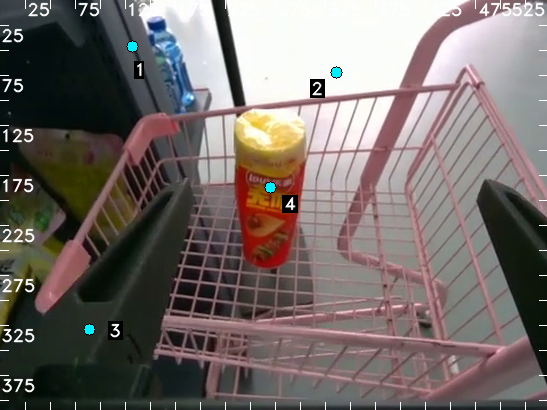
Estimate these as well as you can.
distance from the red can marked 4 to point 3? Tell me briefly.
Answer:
About 0.318 m.
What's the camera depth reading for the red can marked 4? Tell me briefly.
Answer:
0.389 m from the camera.
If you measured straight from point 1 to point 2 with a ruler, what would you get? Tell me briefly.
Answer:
Roughly 1.706 m.
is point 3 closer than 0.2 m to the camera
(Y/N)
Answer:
Y
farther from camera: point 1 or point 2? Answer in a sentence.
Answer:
The farther one is point 2.
